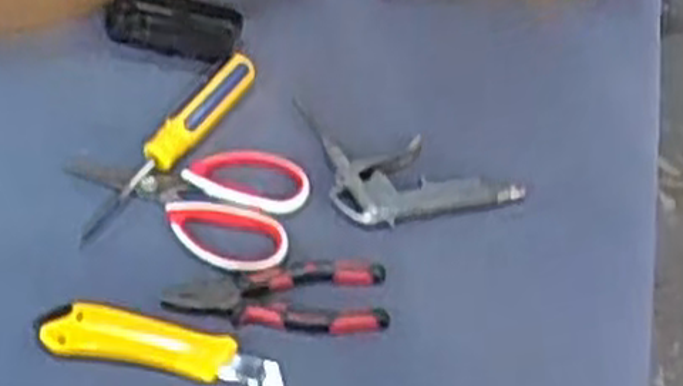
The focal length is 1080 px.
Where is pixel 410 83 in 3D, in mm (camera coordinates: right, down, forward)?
(53, -85, 846)

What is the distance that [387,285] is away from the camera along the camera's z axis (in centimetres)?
76.4

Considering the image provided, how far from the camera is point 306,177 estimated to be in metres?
0.80

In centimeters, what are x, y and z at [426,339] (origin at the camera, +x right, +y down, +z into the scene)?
(5.8, 10.1, 74.7)

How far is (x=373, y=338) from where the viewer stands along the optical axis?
0.74 m

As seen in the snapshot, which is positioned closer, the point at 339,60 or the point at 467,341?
the point at 467,341

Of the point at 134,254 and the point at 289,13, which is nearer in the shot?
the point at 134,254

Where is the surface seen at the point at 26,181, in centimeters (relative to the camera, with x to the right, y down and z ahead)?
(-23.8, -0.9, 79.9)

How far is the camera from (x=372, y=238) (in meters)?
0.79

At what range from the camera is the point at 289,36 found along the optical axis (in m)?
0.88

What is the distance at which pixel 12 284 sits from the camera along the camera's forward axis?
2.464 ft

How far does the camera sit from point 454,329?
2.471 feet

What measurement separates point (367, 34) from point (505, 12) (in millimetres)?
111

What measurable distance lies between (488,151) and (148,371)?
0.30m

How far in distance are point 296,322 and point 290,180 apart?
0.376 ft

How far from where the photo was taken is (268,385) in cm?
72.5

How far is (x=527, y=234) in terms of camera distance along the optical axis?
79.9cm

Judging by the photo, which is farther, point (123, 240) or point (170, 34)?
point (170, 34)

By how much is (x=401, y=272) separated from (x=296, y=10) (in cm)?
25.3

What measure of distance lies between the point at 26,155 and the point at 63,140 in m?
0.03

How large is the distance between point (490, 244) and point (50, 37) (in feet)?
1.28
